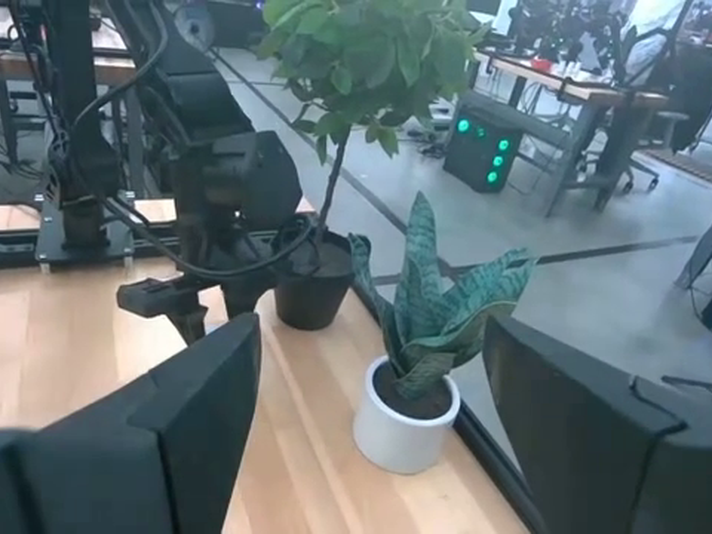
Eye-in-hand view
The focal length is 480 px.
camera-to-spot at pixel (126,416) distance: 61 millimeters
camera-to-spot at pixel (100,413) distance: 62 millimeters
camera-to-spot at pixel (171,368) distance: 75 millimeters
